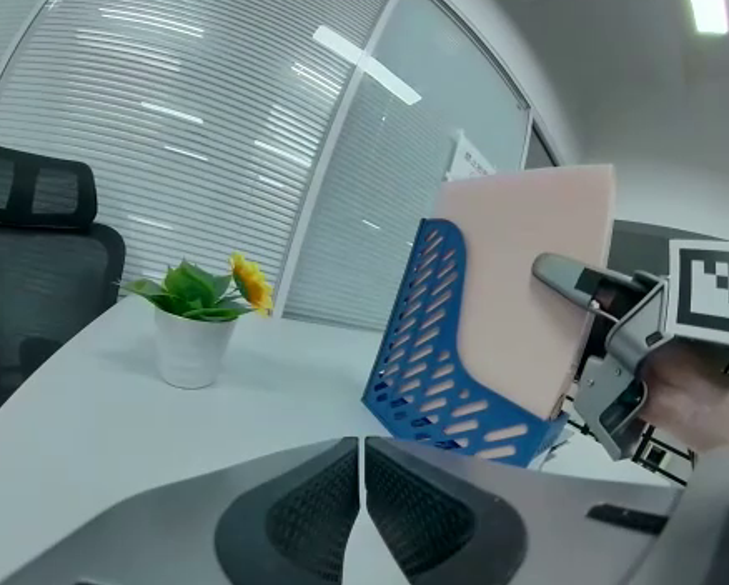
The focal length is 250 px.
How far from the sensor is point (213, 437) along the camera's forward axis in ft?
0.657

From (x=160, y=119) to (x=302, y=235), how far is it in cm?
51.0

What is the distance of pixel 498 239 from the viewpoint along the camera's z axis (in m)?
0.262

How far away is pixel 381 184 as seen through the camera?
872mm

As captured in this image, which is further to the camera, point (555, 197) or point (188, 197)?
point (188, 197)

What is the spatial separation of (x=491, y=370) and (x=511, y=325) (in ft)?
0.161

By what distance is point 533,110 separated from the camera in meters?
1.329

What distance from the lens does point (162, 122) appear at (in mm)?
481

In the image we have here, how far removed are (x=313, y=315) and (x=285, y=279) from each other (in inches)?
6.60

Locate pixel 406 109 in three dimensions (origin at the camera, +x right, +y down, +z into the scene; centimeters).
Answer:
(16.3, -70.3, 86.1)

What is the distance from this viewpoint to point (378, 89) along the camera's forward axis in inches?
30.89

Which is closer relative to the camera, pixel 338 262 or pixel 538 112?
pixel 338 262

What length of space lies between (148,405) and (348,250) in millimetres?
727

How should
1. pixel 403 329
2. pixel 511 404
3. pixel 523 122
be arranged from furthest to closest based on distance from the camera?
pixel 523 122, pixel 403 329, pixel 511 404

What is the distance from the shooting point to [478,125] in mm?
1075

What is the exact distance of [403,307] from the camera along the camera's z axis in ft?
1.181

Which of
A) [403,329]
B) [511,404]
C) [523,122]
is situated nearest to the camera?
[511,404]

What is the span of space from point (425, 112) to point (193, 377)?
1.143 m

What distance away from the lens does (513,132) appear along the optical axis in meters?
1.244

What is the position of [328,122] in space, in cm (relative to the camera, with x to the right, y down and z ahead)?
(-10.8, -53.8, 72.2)

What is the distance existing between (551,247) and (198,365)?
39.8 centimetres

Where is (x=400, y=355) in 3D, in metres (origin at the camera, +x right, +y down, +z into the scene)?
(0.050, 0.088, 0.342)

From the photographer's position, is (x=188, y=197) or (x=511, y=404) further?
(x=188, y=197)
